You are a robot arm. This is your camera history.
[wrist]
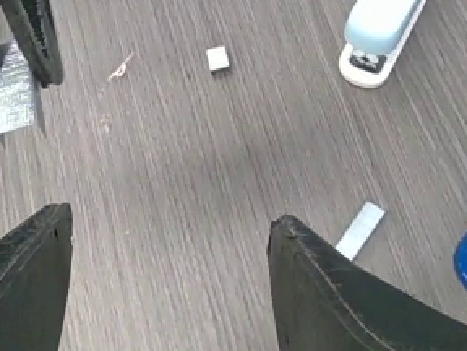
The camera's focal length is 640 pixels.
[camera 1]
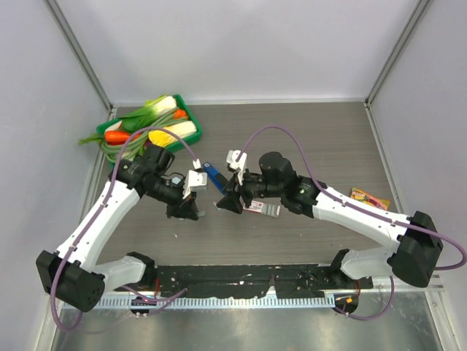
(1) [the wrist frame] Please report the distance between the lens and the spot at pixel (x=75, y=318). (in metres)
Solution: 0.355m
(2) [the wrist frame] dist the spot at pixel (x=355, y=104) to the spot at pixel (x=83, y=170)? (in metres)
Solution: 0.166m
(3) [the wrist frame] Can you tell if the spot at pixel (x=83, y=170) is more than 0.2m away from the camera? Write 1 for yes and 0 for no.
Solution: 1
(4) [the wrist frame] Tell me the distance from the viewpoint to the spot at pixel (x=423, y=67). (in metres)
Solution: 0.377m
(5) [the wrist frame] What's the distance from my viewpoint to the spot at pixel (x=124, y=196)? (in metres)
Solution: 0.373m
